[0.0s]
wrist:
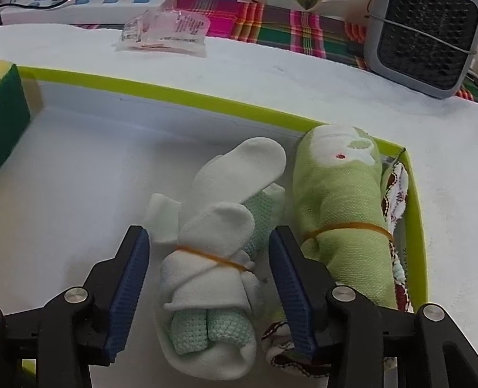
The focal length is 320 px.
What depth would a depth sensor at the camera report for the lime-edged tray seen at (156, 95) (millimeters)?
166 millimeters
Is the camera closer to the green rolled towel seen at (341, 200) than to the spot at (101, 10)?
yes
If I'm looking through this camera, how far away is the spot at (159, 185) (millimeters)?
164 millimeters
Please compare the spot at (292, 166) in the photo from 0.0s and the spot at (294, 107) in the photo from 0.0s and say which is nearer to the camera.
the spot at (292, 166) in the photo from 0.0s
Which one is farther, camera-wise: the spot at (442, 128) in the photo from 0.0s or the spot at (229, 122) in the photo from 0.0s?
the spot at (442, 128) in the photo from 0.0s
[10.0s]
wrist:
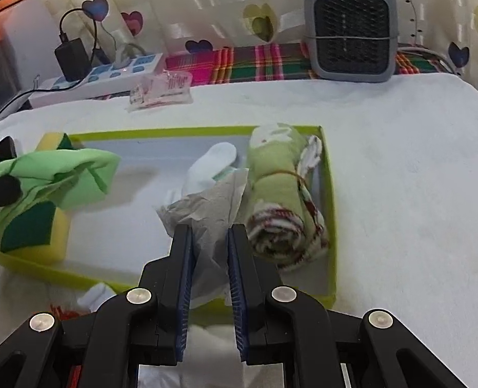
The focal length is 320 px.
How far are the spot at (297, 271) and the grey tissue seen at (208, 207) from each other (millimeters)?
98 millimeters
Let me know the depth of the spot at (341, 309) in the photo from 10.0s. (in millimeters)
183 millimeters
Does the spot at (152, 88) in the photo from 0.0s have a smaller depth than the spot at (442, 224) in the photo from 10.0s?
yes
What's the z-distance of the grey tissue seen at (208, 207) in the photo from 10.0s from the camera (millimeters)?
126 millimeters
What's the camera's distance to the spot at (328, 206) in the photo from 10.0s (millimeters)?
205 millimeters
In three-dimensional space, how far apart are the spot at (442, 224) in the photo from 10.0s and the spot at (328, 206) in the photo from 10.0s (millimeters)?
102 millimeters
